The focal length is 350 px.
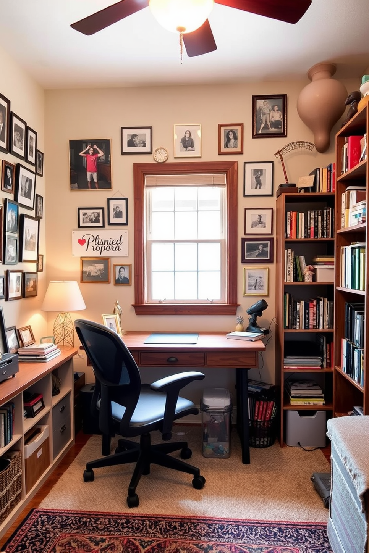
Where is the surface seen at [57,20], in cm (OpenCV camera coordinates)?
(-78, -158, 218)

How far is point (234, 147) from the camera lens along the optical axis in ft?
9.67

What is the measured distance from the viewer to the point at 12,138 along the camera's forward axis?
8.21ft

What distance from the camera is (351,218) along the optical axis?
2.20m

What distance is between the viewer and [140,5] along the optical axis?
151 cm

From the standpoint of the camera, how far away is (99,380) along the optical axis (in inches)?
79.4

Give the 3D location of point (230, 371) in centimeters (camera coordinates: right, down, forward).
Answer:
(39, 81, 298)

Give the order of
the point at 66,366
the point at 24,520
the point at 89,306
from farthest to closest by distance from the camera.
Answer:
1. the point at 89,306
2. the point at 66,366
3. the point at 24,520

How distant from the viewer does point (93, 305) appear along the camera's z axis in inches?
121

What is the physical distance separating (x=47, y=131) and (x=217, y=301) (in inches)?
82.3

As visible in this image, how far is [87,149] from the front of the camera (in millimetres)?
3031

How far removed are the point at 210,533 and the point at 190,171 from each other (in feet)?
8.18

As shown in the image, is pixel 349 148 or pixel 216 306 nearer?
pixel 349 148

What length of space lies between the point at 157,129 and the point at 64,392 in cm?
222

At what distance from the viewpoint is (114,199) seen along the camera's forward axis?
9.95 ft

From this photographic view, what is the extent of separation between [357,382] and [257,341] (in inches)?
26.9

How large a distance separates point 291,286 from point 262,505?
5.30ft

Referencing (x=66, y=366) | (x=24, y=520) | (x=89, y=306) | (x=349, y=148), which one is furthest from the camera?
(x=89, y=306)

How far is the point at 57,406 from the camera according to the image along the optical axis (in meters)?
2.42

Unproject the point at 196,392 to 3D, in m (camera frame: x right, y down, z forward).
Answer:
(0.10, 0.99, 3.01)

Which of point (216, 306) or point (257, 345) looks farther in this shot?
point (216, 306)

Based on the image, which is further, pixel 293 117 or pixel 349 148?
pixel 293 117

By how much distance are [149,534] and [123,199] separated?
235 centimetres
